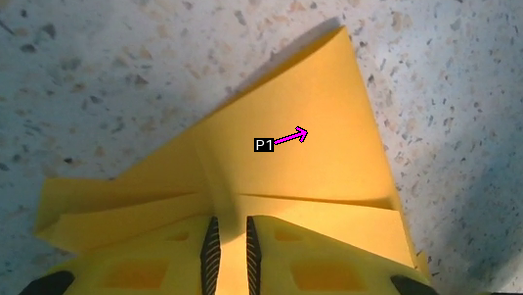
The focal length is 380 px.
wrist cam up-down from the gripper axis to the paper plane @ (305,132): up by 0.8 in
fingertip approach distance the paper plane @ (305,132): 0.6 in
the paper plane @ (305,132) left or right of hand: right
